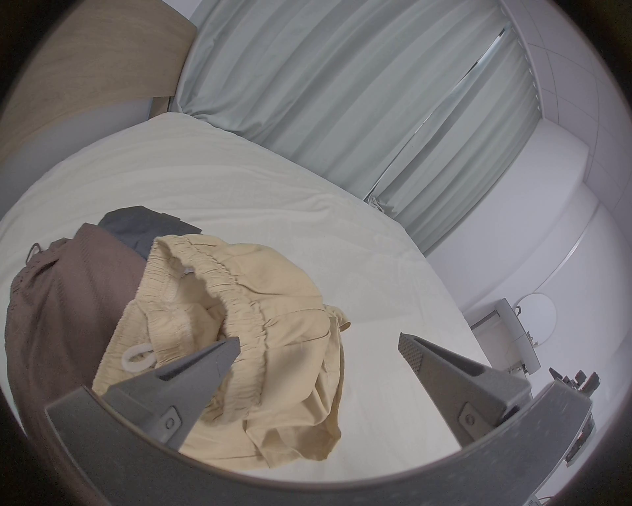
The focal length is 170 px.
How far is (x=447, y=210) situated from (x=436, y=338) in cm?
160.8

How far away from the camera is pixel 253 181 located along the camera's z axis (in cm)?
49.9

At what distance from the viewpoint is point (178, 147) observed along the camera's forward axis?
38.8 cm

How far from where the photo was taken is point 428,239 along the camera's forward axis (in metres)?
1.766

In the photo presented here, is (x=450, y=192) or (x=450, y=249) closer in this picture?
(x=450, y=192)

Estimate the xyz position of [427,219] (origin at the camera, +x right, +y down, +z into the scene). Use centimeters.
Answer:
(115.3, -34.5, 155.6)

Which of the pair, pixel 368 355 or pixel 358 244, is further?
pixel 358 244

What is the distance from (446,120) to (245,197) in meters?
1.491

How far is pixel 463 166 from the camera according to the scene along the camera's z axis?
3.815ft

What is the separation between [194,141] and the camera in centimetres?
46.7

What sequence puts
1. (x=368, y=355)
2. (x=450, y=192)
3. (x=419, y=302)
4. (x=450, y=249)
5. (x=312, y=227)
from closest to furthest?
(x=368, y=355) < (x=312, y=227) < (x=419, y=302) < (x=450, y=192) < (x=450, y=249)

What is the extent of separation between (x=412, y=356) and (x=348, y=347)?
0.232 meters

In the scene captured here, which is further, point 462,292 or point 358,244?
point 462,292

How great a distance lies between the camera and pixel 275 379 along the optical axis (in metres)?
0.103

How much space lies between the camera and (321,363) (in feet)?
0.452

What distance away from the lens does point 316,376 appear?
0.129m

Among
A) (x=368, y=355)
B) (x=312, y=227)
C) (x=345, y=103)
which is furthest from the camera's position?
(x=345, y=103)

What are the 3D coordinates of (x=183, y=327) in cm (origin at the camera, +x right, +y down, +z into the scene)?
(-12.4, 7.0, 12.8)

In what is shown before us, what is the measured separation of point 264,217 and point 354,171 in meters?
0.968

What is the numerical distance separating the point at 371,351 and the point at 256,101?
3.752 ft

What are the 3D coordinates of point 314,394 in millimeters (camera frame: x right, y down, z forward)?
(-1, 145, 144)

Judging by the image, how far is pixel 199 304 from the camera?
155mm

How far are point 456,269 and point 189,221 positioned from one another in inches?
98.56
